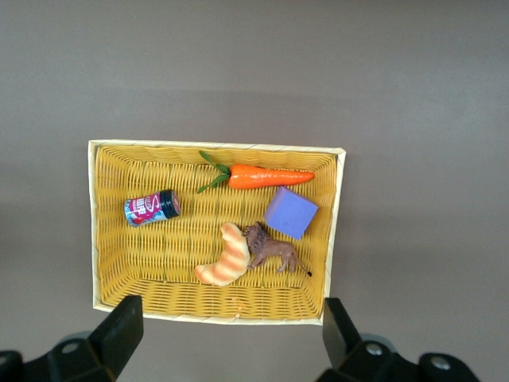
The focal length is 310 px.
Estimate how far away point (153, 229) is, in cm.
54.5
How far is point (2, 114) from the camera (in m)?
0.52
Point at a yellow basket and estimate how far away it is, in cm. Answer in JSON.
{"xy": [149, 260], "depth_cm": 55.5}
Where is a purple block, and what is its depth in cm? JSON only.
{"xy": [290, 212], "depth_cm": 48.0}
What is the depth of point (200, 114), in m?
0.52
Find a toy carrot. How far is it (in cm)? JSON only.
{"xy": [242, 177], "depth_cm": 49.8}
